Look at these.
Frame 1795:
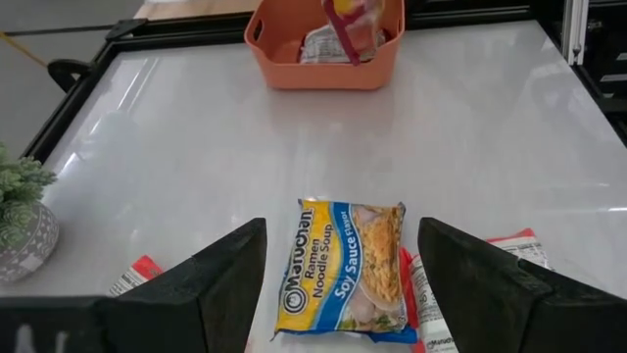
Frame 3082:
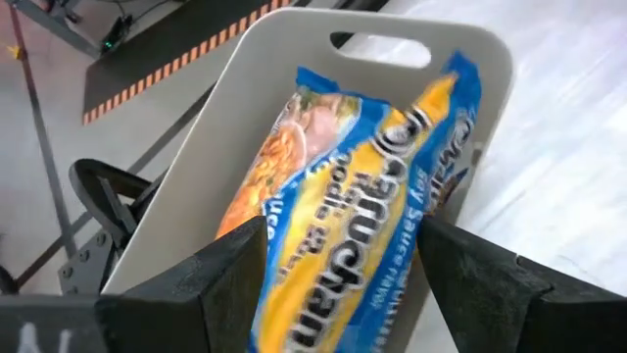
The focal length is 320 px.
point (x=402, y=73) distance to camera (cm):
16.4
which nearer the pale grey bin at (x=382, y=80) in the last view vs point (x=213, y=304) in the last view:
point (x=213, y=304) in the last view
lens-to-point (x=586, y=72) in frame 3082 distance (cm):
18.2
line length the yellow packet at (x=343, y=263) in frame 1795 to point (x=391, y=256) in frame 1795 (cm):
4.1
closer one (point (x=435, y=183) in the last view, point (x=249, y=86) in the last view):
point (x=435, y=183) in the last view
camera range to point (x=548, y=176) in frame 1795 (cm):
33.3
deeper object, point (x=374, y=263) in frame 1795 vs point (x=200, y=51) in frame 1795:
point (x=200, y=51) in frame 1795
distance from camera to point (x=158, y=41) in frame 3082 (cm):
183.4
